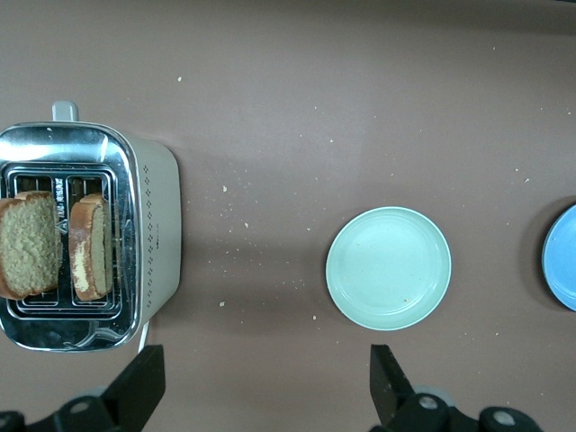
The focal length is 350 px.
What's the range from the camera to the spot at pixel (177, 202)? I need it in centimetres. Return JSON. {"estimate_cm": 51.3}
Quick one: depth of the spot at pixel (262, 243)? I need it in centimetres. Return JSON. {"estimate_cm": 55.3}
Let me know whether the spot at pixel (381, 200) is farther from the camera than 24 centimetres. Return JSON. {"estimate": true}
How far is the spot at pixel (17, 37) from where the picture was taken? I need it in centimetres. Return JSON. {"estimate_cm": 50.6}
